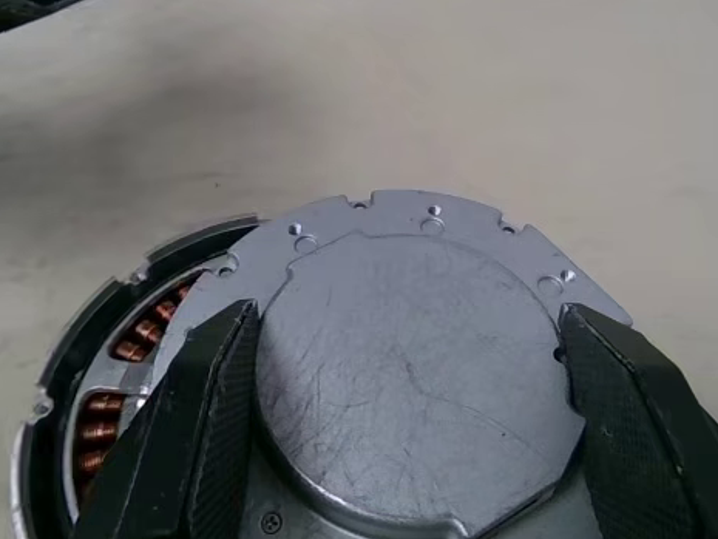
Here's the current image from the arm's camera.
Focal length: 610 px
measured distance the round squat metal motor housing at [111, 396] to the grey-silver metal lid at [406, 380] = 3 inches
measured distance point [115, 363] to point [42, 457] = 1 inch
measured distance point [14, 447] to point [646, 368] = 5 inches
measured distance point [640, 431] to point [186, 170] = 6 inches
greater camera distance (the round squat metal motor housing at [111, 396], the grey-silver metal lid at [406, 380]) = The round squat metal motor housing
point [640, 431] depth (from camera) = 3 inches
